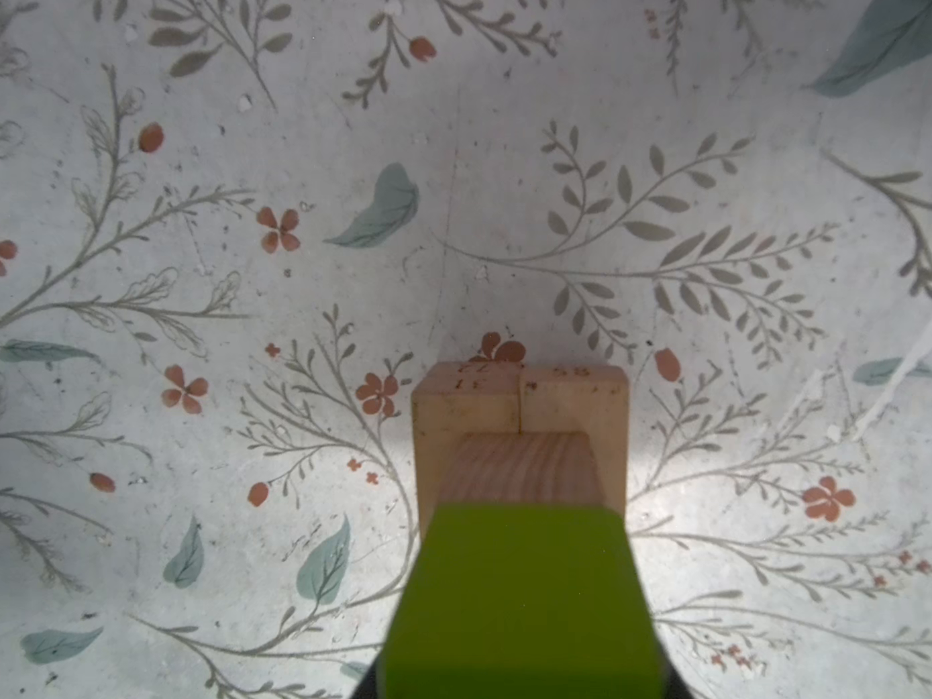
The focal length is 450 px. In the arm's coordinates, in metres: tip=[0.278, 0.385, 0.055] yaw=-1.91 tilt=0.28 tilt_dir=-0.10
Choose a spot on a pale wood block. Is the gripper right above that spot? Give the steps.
Pale wood block: pixel (571, 398)
Spot straight below the gripper: (529, 506)
Offset right in the picture: about 0.011 m
Offset up in the picture: about 0.040 m
Picture right, in the arm's axes = (cos(yaw), sin(yaw)) = (cos(-1.91), sin(-1.91)) = (-0.333, -0.943)
Picture up, in the arm's axes = (-sin(yaw), cos(yaw)) = (0.943, -0.333)
Move = offset right * picture right + offset up * picture up = 0.011 * (-0.333, -0.943) + 0.040 * (0.943, -0.333) = (0.034, -0.024) m
Target = tip + move = (0.278, 0.385) + (0.034, -0.024) = (0.312, 0.361) m
Length of the move = sqrt(0.034^2 + (-0.024)^2) = 0.042 m
Lined up (within 0.02 m)? 0.042 >= 0.02, so no
